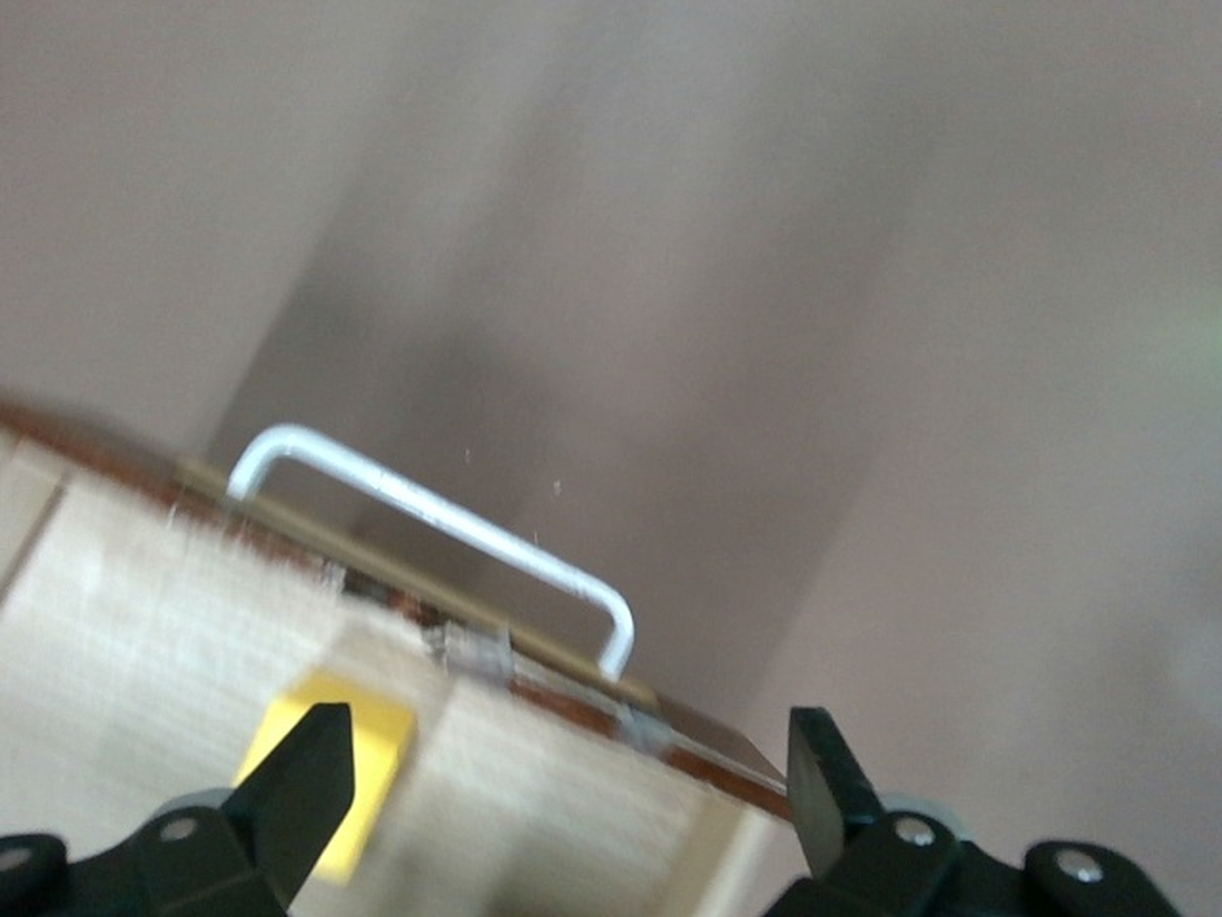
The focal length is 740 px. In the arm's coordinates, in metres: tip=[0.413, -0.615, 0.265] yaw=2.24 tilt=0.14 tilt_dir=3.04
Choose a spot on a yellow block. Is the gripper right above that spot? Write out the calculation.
Yellow block: pixel (377, 732)
Spot straight below the gripper: (556, 578)
Offset right in the image ≈ -0.073 m
Offset up in the image ≈ -0.039 m
Image right, in the arm's axes = (cos(yaw), sin(yaw)) = (cos(2.24), sin(2.24)) = (-0.620, 0.784)
Image up, in the arm's axes = (-sin(yaw), cos(yaw)) = (-0.784, -0.620)
Move = offset right × image right + offset up × image up = -0.073 × (-0.620, 0.784) + (-0.039) × (-0.784, -0.620) = (0.076, -0.033) m
New position = tip + move = (0.413, -0.615) + (0.076, -0.033) = (0.489, -0.648) m
Length of the move = √(0.076² + (-0.033)²) = 0.083 m
Lined up (within 0.02 m)? 0.083 ≥ 0.02, so no
